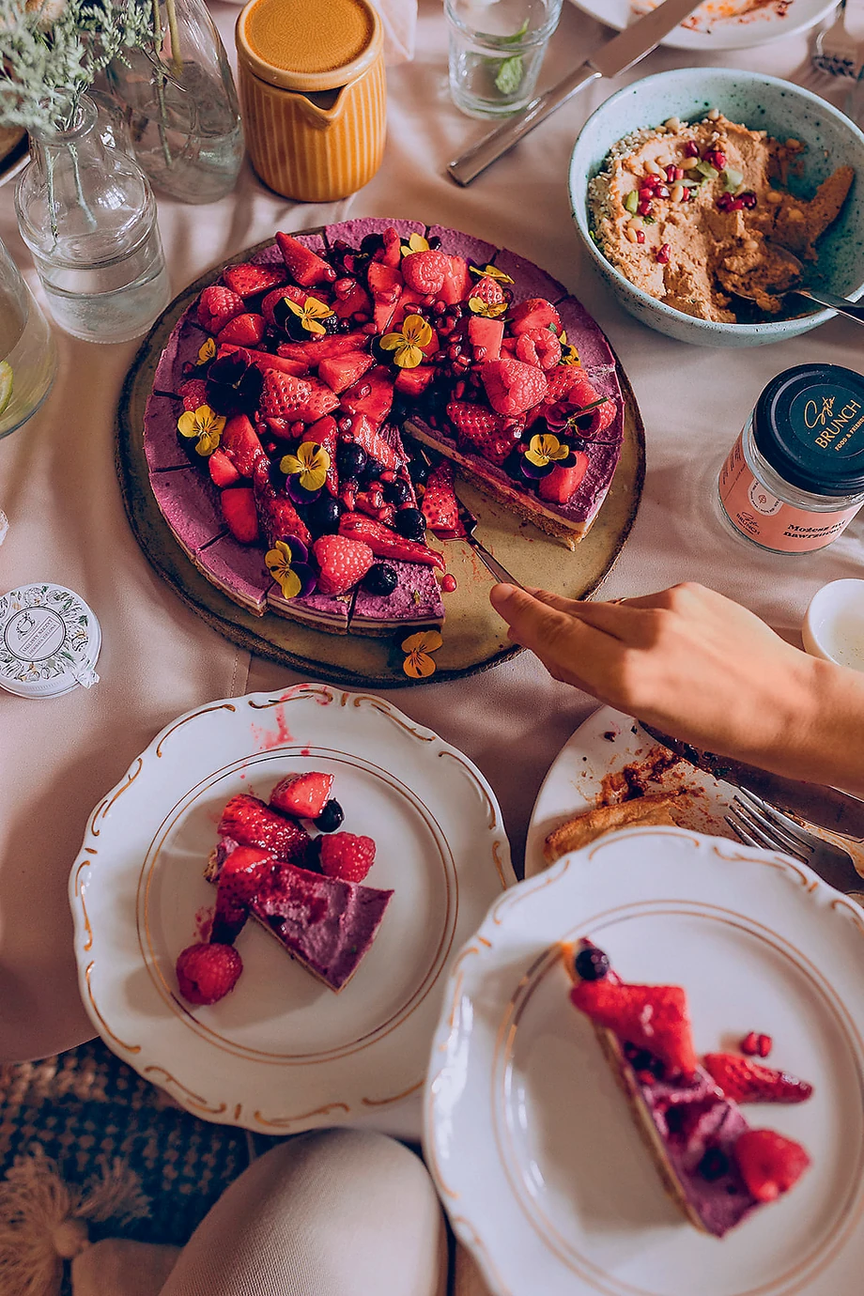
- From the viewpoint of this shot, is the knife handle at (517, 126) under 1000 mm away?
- yes
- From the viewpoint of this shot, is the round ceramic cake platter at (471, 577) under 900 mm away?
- yes
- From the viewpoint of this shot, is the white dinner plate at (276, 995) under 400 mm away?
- no
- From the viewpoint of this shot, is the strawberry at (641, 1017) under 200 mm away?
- no
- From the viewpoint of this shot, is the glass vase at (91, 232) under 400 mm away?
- no
